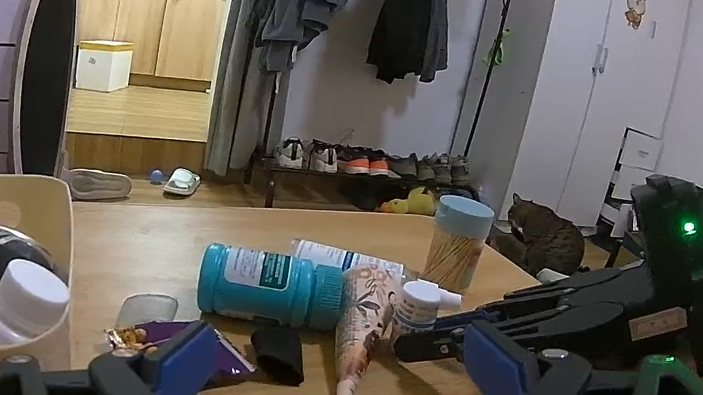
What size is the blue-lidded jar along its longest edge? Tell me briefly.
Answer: Roughly 3.6 inches at its longest.
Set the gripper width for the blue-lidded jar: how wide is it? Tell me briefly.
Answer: The blue-lidded jar: about 1.7 inches.
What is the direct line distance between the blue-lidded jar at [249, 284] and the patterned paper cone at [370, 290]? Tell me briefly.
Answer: Roughly 3.2 inches in a straight line.
